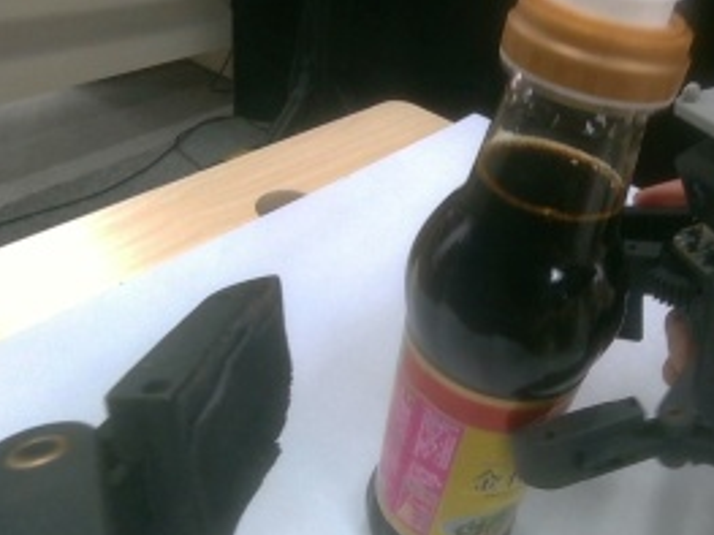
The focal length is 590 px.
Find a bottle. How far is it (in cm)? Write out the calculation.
Position in the image: (517, 267)
Opposite edges: (416, 240), (623, 294)
Span in the image = √((623 − 416)² + (294 − 240)²) = 214 px
Actual span ≈ 5.9 cm
Distance = focal length × actual span / span in the image = 590 × 5.9 / 214 = 16.3 cm
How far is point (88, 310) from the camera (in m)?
0.330
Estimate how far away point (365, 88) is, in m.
1.442
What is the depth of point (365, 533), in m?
0.263
